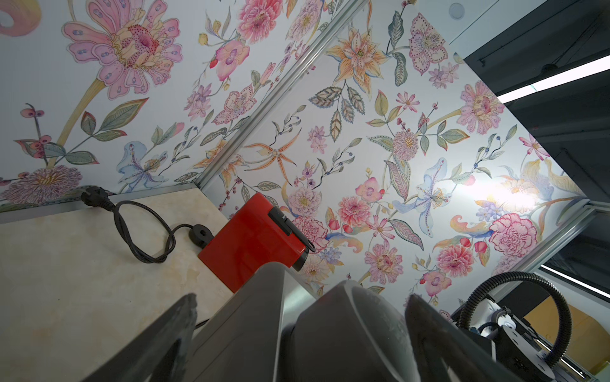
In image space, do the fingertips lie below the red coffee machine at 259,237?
Yes.
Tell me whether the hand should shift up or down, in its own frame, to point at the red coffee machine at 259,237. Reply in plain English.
It's down.
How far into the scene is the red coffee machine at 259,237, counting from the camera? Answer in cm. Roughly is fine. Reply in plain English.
51 centimetres, roughly.
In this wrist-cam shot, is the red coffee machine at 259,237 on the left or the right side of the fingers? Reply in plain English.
That's left.
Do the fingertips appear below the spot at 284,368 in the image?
No.
